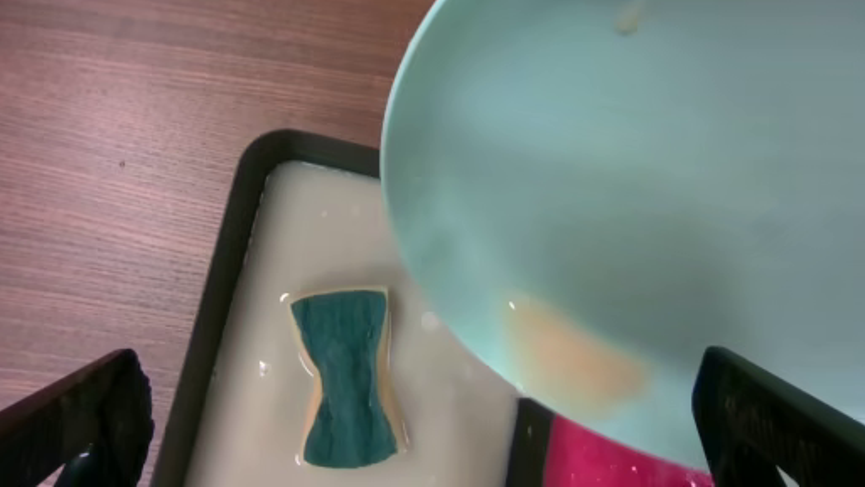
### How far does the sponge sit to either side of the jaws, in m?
left 0.033 m

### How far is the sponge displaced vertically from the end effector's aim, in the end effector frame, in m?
down 0.166 m

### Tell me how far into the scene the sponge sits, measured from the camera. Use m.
approximately 0.279 m

